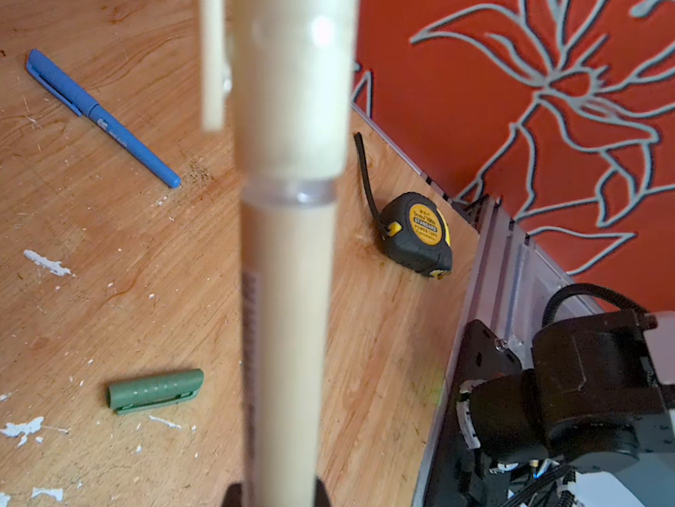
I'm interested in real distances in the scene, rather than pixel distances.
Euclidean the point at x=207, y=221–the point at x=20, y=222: 12.9 centimeters.
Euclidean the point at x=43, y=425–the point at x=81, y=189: 14.5 centimeters.
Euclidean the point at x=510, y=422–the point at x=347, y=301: 14.8 centimeters.
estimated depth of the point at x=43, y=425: 21.5 centimeters.
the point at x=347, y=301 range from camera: 39.1 centimeters.
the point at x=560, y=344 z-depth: 33.9 centimeters.
